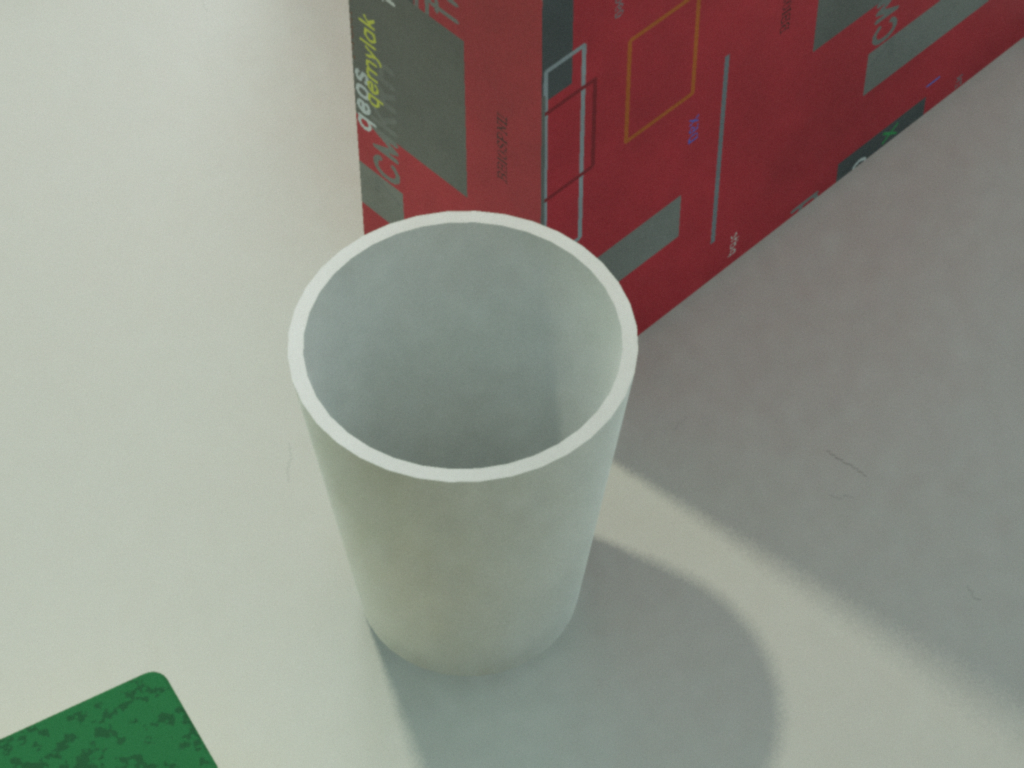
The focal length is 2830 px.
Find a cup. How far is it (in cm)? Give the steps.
Position in the image: (464, 391)
Endpoints: (387, 646), (496, 214)
Size in the image = √((496 − 387)² + (646 − 214)²) = 446 px
True size ≈ 9.9 cm
Depth = focal length × true size ÷ size in the image = 2830 × 9.9 ÷ 446 = 62.8 cm
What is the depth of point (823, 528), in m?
0.630
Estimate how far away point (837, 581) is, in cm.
62.1
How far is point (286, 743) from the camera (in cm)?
59.6
